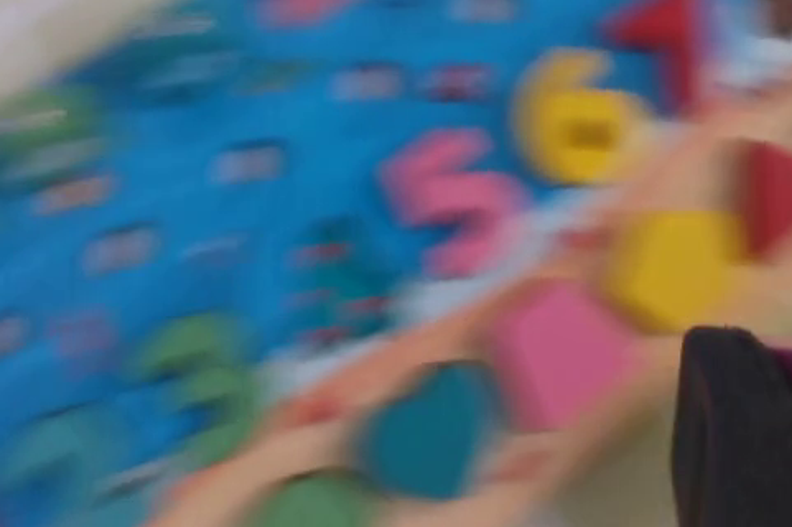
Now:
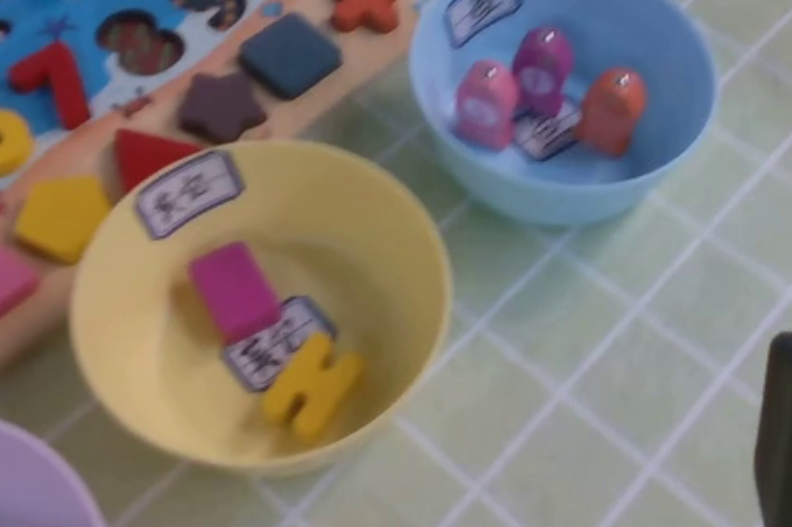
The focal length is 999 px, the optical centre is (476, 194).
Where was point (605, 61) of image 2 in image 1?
out of view
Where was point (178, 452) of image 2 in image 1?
out of view
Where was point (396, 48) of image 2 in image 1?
out of view
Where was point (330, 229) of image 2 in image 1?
out of view
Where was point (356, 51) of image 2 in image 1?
out of view
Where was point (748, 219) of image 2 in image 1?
out of view
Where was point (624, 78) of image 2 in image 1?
out of view
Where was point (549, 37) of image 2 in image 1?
out of view
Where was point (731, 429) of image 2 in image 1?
out of view
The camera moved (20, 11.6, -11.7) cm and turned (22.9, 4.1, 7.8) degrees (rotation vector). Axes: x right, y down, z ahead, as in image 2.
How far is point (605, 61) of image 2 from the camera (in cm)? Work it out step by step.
In image 1: out of view, so can't triangulate
Estimated depth ≈ 43.4 cm
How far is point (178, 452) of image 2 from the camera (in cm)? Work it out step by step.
In image 1: out of view, so can't triangulate
Estimated depth ≈ 31.1 cm
